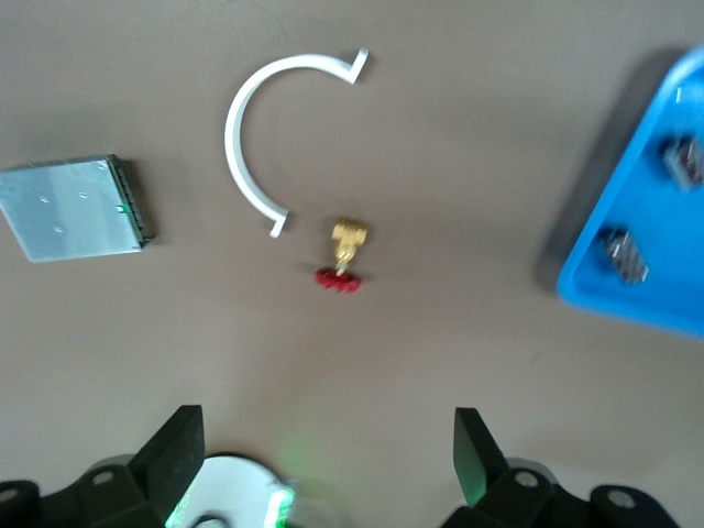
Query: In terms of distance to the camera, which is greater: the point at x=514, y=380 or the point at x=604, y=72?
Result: The point at x=514, y=380
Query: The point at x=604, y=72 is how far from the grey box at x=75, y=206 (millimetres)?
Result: About 527 mm
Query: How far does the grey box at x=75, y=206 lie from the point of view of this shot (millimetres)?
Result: About 427 mm
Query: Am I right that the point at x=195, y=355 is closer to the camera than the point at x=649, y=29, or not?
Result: No
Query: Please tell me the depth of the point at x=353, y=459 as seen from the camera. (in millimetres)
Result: About 643 mm
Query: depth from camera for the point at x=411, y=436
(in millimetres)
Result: About 616 mm
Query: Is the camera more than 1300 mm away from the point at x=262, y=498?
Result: No
